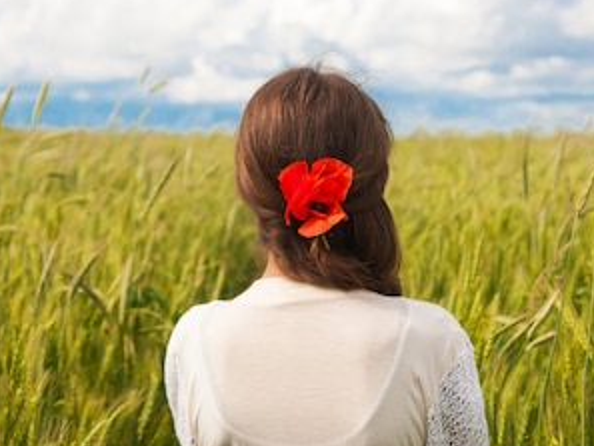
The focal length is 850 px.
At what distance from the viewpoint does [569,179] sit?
336 cm

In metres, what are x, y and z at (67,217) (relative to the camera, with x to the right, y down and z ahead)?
(-0.92, -0.03, 3.43)

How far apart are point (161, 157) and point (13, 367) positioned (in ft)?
12.3

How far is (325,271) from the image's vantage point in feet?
4.58

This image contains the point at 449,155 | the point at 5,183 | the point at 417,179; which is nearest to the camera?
the point at 5,183

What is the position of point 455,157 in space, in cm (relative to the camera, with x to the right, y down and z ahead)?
(132, -55, 708)

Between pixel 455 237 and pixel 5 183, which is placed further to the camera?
pixel 5 183

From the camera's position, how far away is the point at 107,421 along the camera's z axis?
63.0 inches

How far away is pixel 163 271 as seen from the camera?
2653mm

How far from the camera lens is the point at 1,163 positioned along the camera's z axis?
496 centimetres

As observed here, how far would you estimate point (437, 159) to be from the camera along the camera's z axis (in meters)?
6.97

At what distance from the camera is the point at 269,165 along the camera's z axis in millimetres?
1411

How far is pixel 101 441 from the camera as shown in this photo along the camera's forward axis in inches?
63.1

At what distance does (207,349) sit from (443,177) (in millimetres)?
3470

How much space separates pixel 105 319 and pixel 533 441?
1.14m

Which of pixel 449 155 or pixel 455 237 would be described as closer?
pixel 455 237

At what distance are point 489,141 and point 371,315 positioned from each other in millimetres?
8060

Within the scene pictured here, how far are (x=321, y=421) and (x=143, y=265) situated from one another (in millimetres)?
1098

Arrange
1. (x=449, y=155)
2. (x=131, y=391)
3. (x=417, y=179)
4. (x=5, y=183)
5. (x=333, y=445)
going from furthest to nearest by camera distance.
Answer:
1. (x=449, y=155)
2. (x=417, y=179)
3. (x=5, y=183)
4. (x=131, y=391)
5. (x=333, y=445)

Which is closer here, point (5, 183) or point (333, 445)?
point (333, 445)

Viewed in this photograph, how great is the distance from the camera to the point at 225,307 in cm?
144

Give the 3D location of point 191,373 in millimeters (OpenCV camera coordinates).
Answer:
(-177, 250, 1445)

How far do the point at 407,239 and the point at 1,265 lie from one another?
4.81 feet
